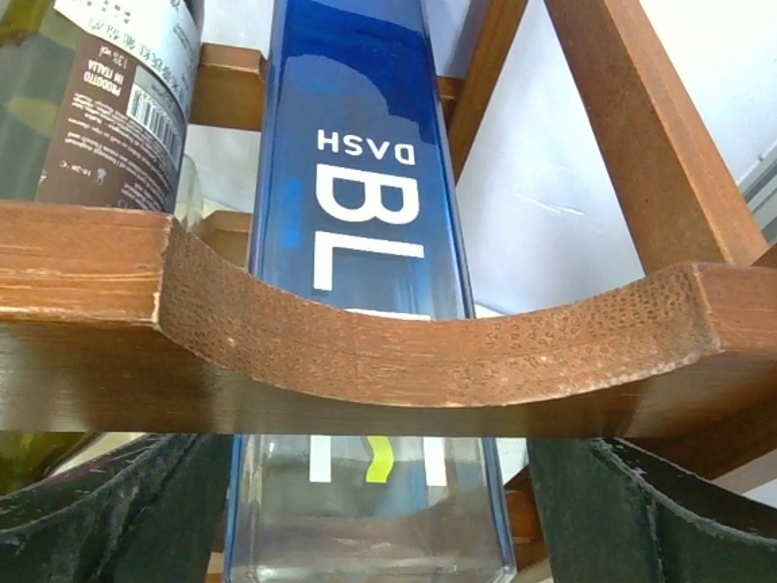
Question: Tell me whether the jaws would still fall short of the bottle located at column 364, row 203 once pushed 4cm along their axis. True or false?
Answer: true

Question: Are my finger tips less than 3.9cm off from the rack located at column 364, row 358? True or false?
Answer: false

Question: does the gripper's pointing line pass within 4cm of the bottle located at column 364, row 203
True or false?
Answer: true

